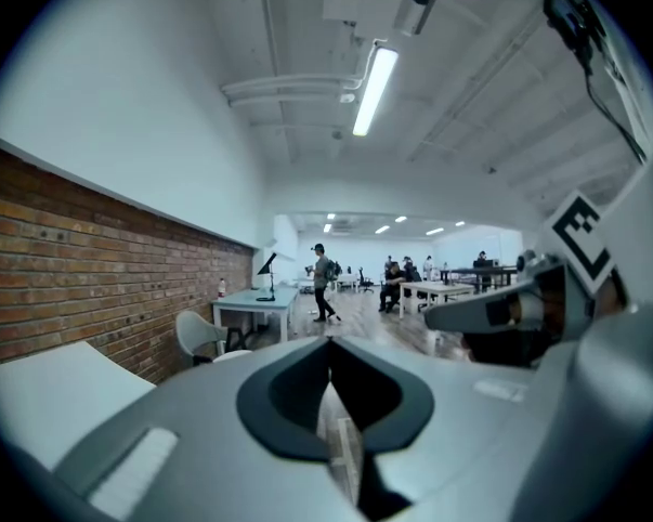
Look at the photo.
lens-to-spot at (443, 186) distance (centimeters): 307
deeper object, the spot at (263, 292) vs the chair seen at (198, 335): spot at (263, 292)
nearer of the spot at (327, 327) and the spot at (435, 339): spot at (435, 339)
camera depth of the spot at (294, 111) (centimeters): 171
